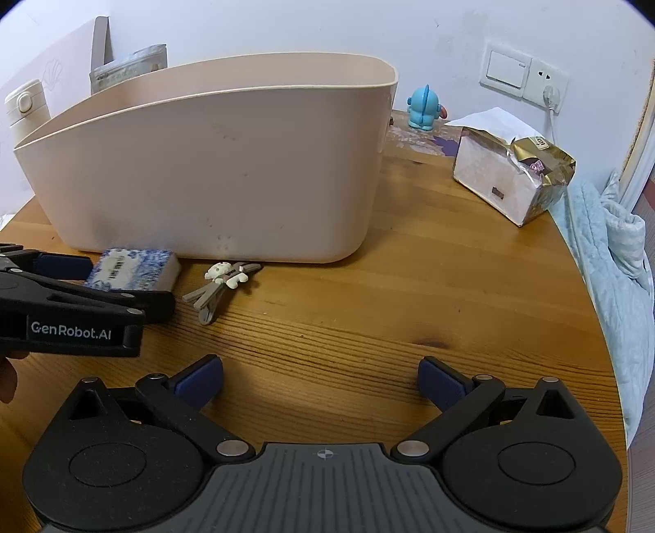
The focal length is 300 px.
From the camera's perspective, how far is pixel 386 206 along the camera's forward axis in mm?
256

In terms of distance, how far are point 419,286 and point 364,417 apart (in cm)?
9.6

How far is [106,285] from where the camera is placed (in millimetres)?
162

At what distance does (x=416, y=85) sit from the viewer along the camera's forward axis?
43.1 cm

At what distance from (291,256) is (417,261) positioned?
0.090 m

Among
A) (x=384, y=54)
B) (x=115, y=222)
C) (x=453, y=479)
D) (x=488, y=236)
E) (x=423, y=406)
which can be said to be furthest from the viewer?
(x=384, y=54)

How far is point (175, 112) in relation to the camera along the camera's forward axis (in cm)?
10.8

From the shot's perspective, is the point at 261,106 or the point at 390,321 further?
the point at 390,321

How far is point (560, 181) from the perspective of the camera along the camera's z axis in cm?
23.1

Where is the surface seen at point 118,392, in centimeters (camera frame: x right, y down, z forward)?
(-6.6, 3.3, 7.7)

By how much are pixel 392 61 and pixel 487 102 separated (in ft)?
0.605

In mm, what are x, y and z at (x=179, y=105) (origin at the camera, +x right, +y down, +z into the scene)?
(-64, -80, 105)

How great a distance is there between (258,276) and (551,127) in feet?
1.956

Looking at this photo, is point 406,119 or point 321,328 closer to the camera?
point 321,328

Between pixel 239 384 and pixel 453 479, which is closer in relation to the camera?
pixel 453 479

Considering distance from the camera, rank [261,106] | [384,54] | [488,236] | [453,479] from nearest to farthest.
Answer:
[453,479] < [261,106] < [488,236] < [384,54]

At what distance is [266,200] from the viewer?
0.153 meters

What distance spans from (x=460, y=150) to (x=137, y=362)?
0.336 meters

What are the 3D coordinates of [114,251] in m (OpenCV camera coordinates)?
(-0.153, -0.027, 0.183)

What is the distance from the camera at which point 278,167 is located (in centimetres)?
13.6

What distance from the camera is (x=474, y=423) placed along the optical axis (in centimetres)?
6.7

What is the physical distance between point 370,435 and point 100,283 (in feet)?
0.622

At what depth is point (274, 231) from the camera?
0.560 ft
